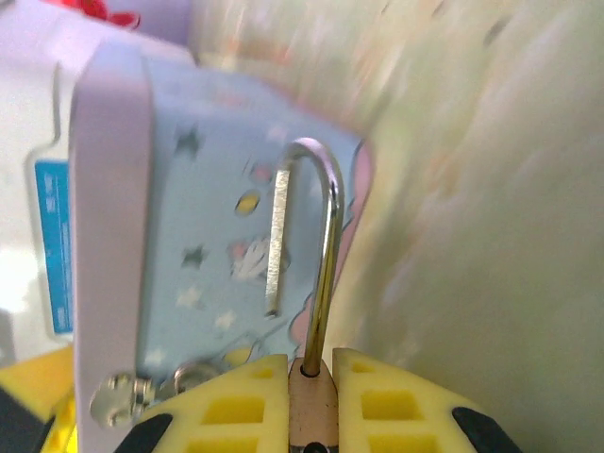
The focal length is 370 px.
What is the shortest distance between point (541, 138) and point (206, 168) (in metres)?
0.07

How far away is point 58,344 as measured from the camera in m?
0.34

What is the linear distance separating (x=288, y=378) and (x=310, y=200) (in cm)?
4.5

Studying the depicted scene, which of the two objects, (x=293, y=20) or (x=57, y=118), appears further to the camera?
(x=57, y=118)

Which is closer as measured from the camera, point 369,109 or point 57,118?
point 369,109

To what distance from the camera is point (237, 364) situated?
0.376 ft

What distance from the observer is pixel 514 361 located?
0.07 m

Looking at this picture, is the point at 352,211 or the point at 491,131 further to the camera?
the point at 352,211

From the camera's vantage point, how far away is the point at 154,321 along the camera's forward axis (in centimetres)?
10.0

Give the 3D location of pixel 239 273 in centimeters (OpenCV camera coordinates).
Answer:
(-1.8, 1.3, 10.2)

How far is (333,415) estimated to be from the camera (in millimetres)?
72

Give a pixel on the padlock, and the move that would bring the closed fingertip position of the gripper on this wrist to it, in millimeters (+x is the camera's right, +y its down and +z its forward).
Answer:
(311, 415), offset (0, 1, -21)

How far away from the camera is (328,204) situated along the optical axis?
0.08 m

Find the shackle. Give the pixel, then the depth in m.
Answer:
(327, 237), 0.079 m

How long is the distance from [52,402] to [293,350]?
0.371 ft

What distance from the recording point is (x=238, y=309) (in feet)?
0.35

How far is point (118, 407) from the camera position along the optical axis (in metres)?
0.11

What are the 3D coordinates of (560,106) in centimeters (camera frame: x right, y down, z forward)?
(4.2, -2.0, 6.0)

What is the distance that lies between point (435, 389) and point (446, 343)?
12 mm
